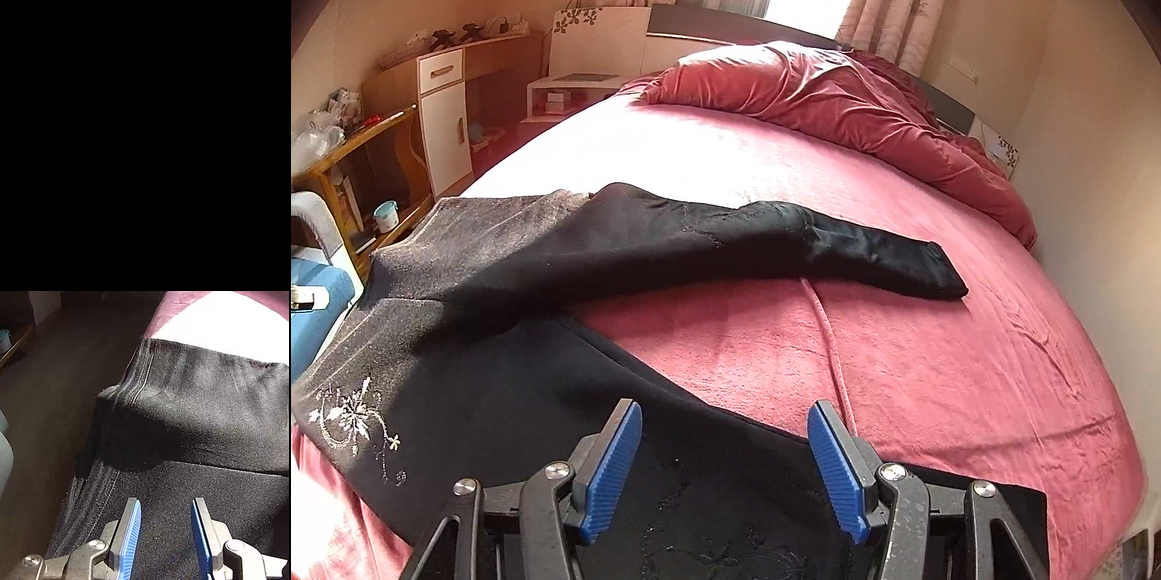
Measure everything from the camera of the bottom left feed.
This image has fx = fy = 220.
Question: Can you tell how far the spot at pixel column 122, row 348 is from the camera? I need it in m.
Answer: The camera is 1.075 meters from the spot at pixel column 122, row 348.

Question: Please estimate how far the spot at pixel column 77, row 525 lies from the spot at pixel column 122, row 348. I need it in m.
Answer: 1.041 meters or so.

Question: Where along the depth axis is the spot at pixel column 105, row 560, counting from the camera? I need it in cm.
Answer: 7.3 centimeters, roughly.

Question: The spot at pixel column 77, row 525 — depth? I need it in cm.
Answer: The camera is 18.7 centimeters from the spot at pixel column 77, row 525.

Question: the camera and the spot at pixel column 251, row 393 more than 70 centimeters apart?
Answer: No

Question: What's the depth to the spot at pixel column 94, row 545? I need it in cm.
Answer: Estimated at 7.8 centimeters.

